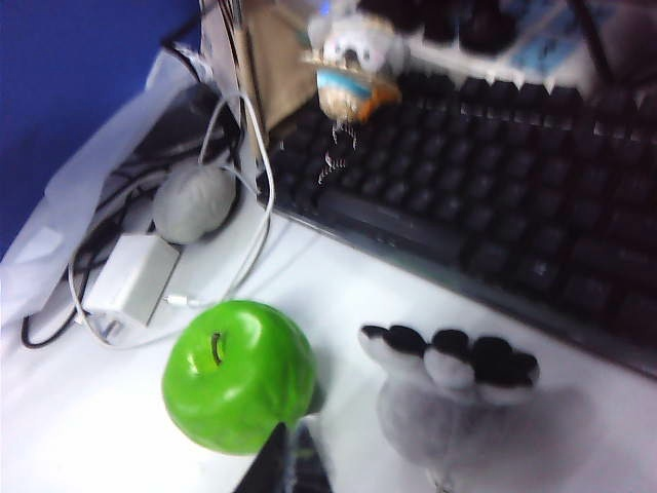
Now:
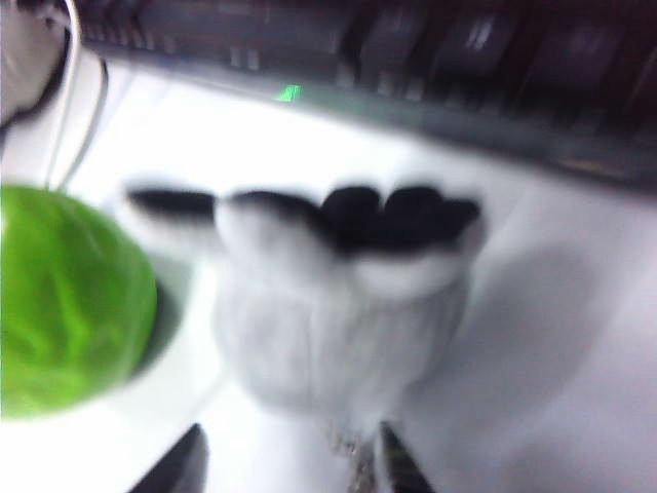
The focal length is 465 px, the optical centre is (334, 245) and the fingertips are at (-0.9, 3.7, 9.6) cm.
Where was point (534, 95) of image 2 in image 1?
[566, 306]
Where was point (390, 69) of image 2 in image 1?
[486, 272]
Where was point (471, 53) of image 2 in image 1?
[533, 276]
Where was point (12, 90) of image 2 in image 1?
[208, 222]
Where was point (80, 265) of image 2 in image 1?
[297, 358]
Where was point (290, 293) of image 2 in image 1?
[448, 395]
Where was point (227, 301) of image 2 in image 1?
[405, 395]
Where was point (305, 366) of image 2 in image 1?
[448, 434]
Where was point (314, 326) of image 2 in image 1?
[454, 414]
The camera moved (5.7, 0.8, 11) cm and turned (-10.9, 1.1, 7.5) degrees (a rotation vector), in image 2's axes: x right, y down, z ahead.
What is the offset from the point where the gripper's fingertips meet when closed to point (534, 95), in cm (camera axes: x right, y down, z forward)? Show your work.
Match in image 1: (566, 306)
Lens distortion: small
With the camera's turn undone = (566, 306) rotated by (10.9, -1.1, -7.5) degrees = (555, 187)
Disparity in y = 187 - 95 = 92 px
Pixels from centre = 187 - 245 = -58 px
Depth = (focal length × move down - pixels from centre × move ahead) / disparity = (465 × 0.8 - (-58) × 11) / 92 = (372 - (-638)) / 92 = 1010 / 92 = 11.0 cm
Right of the camera = (x - centre x) × depth / focal length = (534 - 334) × 11.0 / 465 = 4.7 cm
Down from the camera = (y - centre y) × depth / focal length = (95 - 245) × 11.0 / 465 = -3.5 cm
From the fingertips = (right, down, depth) - fingertips = (4.7, -3.5, 11.0) - (-0.9, 3.7, 9.6) = (5.6, -7.2, 1.4) cm
Between the fingers? no
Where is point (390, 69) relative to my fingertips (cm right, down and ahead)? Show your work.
Match in image 1: (486, 272)
Lens distortion: small
With the camera's turn undone = (486, 272) rotated by (10.9, -1.1, -7.5) degrees = (474, 164)
Disparity in y = 164 - 69 = 95 px
Pixels from centre = 164 - 245 = -81 px
Depth = (focal length × move down - pixels from centre × move ahead) / disparity = (465 × 0.8 - (-81) × 11) / 95 = (372 - (-891)) / 95 = 1263 / 95 = 13.3 cm
Right of the camera = (x - centre x) × depth / focal length = (390 - 334) × 13.3 / 465 = 1.6 cm
Down from the camera = (y - centre y) × depth / focal length = (69 - 245) × 13.3 / 465 = -5.0 cm
From the fingertips = (right, down, depth) - fingertips = (1.6, -5.0, 13.3) - (-0.9, 3.7, 9.6) = (2.5, -8.7, 3.7) cm
Between the fingers? no
